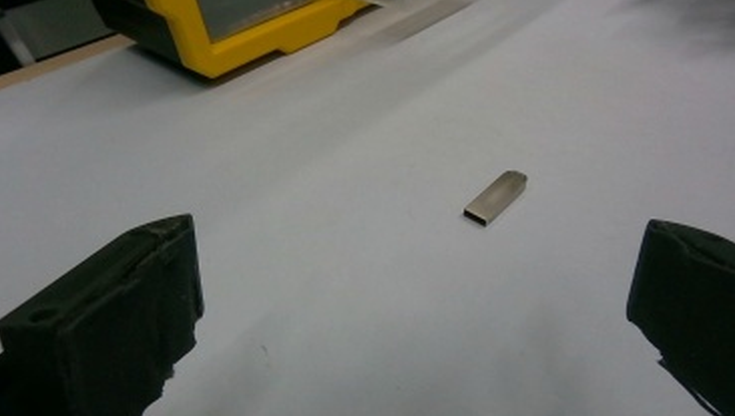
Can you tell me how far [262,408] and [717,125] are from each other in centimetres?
26.3

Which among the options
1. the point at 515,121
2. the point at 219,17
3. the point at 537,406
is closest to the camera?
the point at 537,406

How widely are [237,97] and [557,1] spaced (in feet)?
0.946

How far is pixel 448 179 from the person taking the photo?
215 millimetres

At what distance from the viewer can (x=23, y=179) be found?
24.6cm

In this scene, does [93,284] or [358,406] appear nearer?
[93,284]

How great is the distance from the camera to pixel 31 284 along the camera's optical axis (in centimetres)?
18.7

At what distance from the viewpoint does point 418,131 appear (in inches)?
9.79

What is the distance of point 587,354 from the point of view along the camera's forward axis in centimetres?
14.3

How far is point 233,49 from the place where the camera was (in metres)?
0.303

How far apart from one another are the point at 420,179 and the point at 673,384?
12.9 centimetres

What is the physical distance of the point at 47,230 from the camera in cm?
21.1

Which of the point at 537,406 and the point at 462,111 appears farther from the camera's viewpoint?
the point at 462,111

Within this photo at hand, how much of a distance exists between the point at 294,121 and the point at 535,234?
156 millimetres

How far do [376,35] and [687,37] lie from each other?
22.7 centimetres

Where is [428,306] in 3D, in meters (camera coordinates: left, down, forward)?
(-0.023, 0.037, 0.162)

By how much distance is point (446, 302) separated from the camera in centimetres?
16.3

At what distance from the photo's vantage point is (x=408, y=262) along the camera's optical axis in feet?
0.587

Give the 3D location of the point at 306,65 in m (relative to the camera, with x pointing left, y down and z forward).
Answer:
(0.045, -0.105, 0.324)

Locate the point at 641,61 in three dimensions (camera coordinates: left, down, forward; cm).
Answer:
(-18.3, -9.8, 28.8)

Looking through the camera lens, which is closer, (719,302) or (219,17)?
(719,302)

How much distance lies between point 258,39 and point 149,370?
28.8 cm

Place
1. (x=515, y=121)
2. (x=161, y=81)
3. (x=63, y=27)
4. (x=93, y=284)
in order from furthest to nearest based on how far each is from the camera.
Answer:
1. (x=63, y=27)
2. (x=161, y=81)
3. (x=515, y=121)
4. (x=93, y=284)
